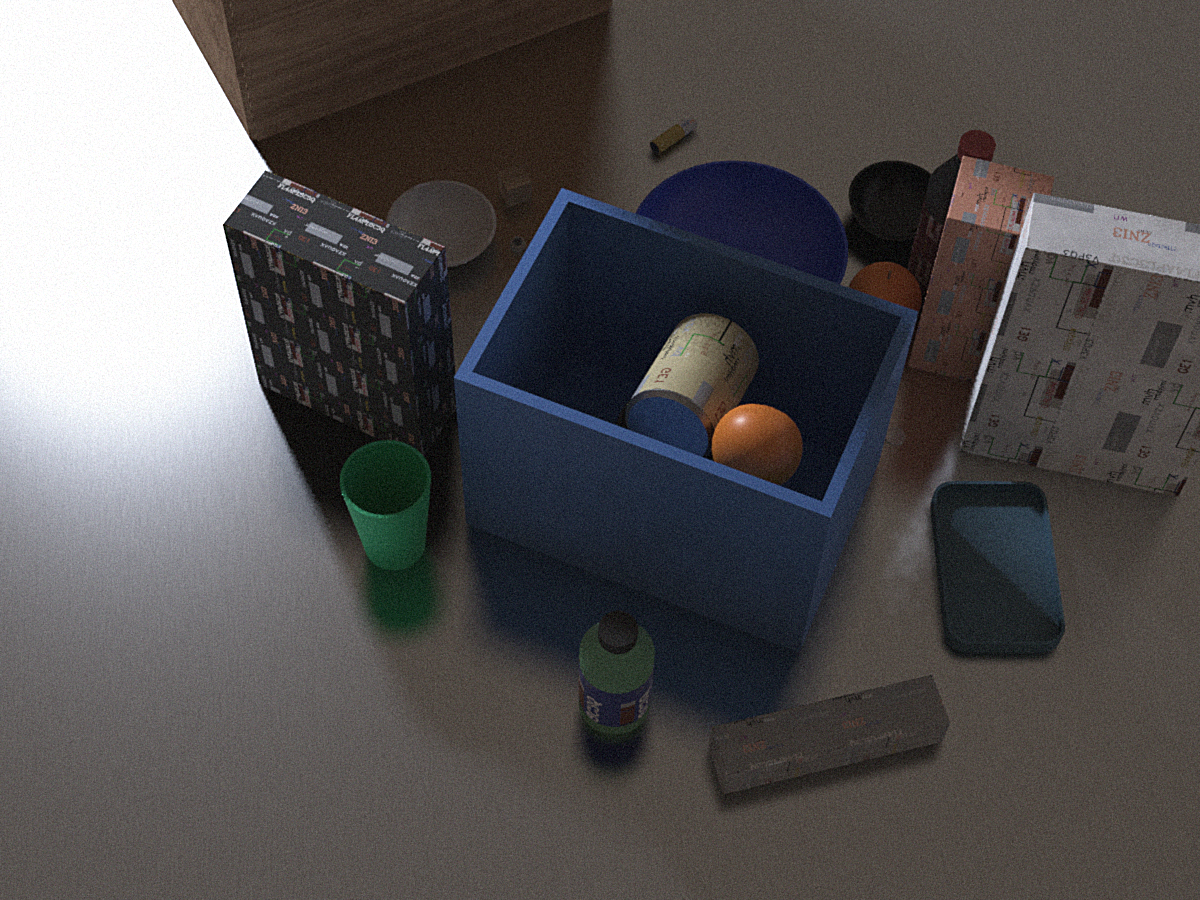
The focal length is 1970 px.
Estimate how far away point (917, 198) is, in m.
1.85
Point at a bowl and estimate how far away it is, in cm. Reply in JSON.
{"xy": [889, 198], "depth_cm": 185.0}
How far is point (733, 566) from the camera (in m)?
1.53
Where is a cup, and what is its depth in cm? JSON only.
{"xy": [388, 491], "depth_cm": 162.8}
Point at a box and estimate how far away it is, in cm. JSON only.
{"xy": [828, 734], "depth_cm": 152.2}
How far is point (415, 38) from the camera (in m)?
1.87
